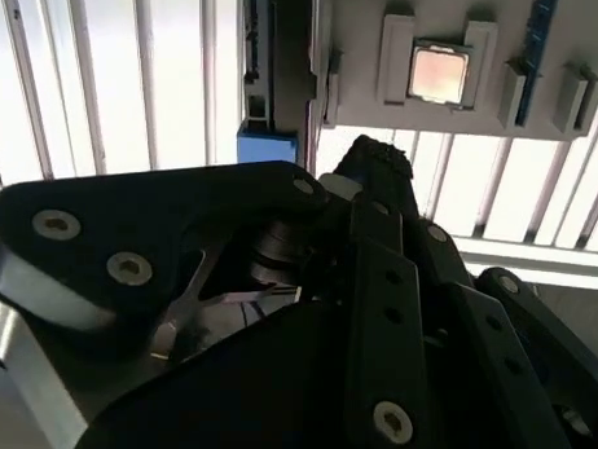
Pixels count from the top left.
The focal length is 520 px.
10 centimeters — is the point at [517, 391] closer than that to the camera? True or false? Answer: True
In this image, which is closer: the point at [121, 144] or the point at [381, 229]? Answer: The point at [381, 229]
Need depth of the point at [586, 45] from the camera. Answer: Around 28.5 centimeters
